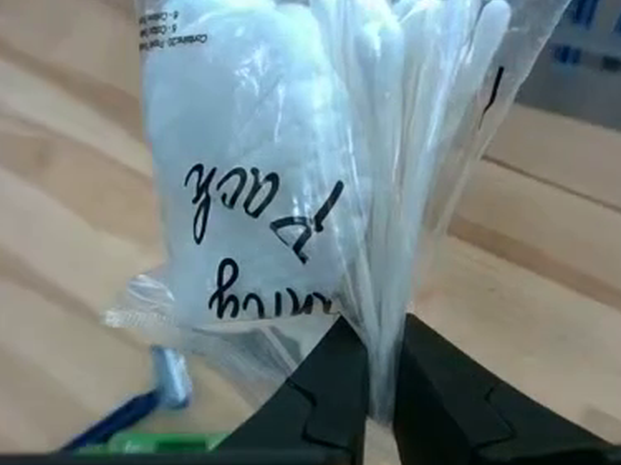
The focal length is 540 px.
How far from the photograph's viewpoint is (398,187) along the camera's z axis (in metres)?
0.109

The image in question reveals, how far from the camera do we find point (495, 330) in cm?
25.2

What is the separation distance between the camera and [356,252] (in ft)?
0.351

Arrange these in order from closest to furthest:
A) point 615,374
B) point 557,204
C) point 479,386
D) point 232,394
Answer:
point 479,386, point 615,374, point 557,204, point 232,394

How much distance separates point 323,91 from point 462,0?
33 millimetres

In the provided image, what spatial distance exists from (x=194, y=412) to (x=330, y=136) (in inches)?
8.71

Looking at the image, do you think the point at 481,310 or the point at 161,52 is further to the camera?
the point at 481,310

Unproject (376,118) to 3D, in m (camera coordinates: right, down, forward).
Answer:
(0.014, -0.023, 0.111)

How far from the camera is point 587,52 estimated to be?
0.895 feet

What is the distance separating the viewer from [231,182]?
0.124 m

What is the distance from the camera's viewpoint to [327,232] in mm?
110

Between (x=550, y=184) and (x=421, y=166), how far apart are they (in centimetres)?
18.4

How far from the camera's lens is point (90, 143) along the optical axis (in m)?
0.371

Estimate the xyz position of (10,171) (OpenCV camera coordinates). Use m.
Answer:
(-0.209, -0.043, 0.387)

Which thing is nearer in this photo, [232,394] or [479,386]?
[479,386]

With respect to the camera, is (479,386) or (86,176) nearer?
(479,386)

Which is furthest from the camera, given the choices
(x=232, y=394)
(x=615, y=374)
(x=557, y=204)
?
(x=232, y=394)

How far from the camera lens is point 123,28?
1.286 ft

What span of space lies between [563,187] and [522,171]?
0.071 ft

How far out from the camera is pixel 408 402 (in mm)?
84

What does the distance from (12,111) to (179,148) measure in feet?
1.101

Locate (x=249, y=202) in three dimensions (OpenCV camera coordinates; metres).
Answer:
(-0.013, -0.006, 0.120)

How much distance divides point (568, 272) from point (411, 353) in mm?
196
